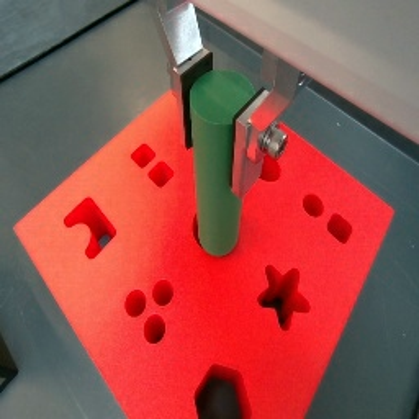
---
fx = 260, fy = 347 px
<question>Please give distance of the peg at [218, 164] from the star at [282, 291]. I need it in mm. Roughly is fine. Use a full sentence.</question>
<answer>The Euclidean distance from the peg at [218, 164] to the star at [282, 291] measures 126 mm.</answer>
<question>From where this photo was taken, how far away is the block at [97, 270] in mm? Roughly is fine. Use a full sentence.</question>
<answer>The distance between the camera and the block at [97, 270] comes out to 191 mm.</answer>
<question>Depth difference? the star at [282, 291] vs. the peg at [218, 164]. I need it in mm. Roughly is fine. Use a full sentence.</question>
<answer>The depth gap between the peg at [218, 164] and the farther star at [282, 291] is 86 mm.</answer>
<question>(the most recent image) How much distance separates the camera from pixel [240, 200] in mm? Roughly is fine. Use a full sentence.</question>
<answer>Seen from the camera, pixel [240, 200] lies at a depth of 159 mm.</answer>
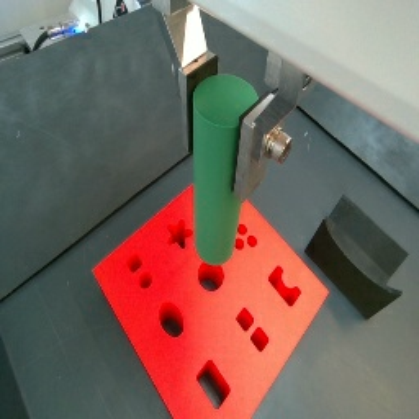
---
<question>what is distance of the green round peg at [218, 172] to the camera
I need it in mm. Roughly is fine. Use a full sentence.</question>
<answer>The z-distance from the camera to the green round peg at [218, 172] is 135 mm.</answer>
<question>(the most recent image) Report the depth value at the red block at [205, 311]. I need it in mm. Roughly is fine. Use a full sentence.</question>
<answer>The z-distance from the camera to the red block at [205, 311] is 326 mm.</answer>
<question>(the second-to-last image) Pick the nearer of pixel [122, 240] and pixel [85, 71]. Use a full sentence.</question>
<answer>From the camera's viewpoint, the closer of pixel [122, 240] and pixel [85, 71] is pixel [122, 240].</answer>
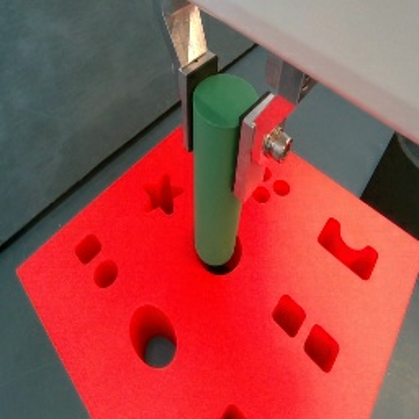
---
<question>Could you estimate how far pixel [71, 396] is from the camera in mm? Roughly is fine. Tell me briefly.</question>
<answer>The scene depth at pixel [71, 396] is 199 mm.</answer>
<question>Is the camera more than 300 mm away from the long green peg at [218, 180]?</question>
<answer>no</answer>
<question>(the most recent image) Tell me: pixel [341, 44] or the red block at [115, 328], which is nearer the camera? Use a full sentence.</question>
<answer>The nearer to the camera, of pixel [341, 44] and the red block at [115, 328], is pixel [341, 44].</answer>
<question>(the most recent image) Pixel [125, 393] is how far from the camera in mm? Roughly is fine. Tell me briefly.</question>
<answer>Measured from the camera, pixel [125, 393] is 155 mm away.</answer>
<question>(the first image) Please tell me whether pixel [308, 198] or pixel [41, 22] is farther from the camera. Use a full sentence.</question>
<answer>Comparing pixel [41, 22] and pixel [308, 198], the more distant object is pixel [41, 22].</answer>
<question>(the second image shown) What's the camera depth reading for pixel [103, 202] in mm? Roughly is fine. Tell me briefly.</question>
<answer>The camera is separated from pixel [103, 202] by 424 mm.</answer>
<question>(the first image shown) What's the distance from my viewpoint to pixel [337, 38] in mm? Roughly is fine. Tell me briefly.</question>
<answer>The range from the camera to pixel [337, 38] is 64 mm.</answer>
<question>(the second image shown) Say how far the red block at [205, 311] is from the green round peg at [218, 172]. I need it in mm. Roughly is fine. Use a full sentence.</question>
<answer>The red block at [205, 311] and the green round peg at [218, 172] are 221 mm apart.</answer>
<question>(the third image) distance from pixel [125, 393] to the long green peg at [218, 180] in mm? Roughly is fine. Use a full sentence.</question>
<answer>A string stretched from pixel [125, 393] to the long green peg at [218, 180] would measure 112 mm.</answer>
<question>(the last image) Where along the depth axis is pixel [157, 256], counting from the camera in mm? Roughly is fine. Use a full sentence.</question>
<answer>From the look of it, pixel [157, 256] is 200 mm from the camera.</answer>
